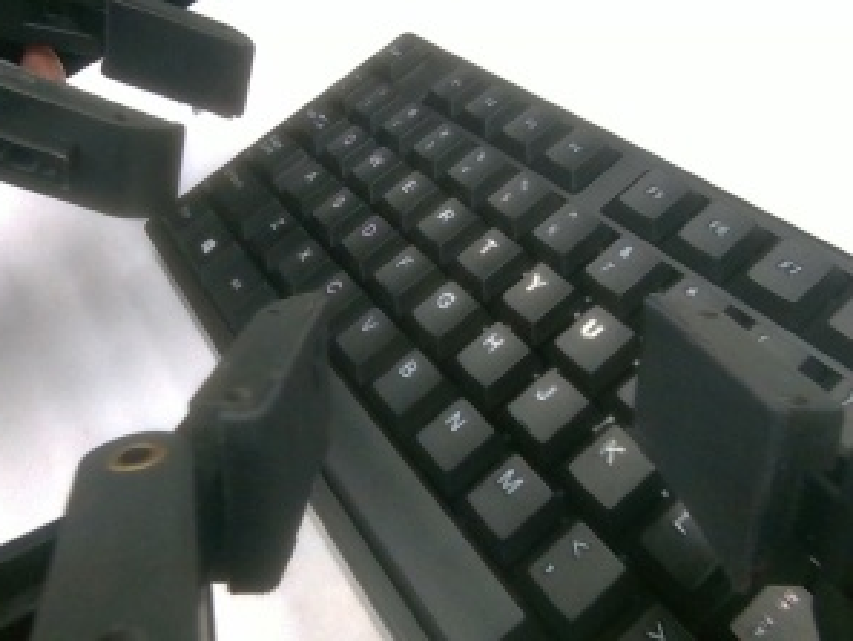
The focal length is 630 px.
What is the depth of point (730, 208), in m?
0.151
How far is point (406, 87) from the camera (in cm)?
22.5
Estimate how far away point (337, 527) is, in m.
0.141
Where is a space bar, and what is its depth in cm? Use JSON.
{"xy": [463, 605], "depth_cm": 11.9}
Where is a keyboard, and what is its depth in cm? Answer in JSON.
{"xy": [489, 231], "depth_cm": 16.8}
